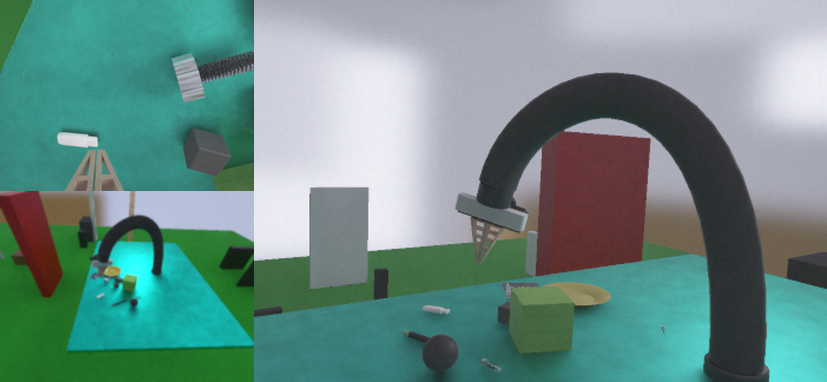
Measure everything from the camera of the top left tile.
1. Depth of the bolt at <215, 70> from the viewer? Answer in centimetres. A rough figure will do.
I'd say 15 cm.
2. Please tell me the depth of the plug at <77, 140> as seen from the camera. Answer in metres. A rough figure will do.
Depth: 0.22 m.
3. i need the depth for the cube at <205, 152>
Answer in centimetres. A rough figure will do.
About 18 cm from the camera.
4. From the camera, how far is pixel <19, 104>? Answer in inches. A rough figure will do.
I'd say 9 in.
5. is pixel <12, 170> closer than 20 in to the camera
Yes
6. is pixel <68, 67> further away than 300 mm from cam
No
